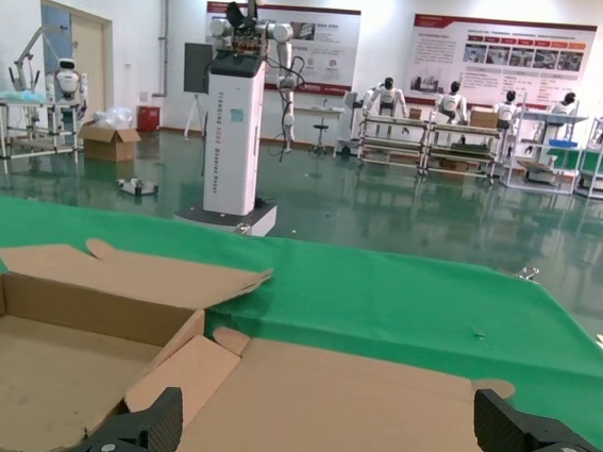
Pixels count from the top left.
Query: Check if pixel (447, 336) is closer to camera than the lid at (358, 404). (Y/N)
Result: N
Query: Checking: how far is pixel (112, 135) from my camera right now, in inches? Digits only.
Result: 195
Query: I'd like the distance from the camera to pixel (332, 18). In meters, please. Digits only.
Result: 6.22
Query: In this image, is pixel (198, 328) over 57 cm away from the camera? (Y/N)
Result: N
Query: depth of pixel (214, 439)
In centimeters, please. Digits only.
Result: 31
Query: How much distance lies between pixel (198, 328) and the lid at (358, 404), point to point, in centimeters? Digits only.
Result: 17
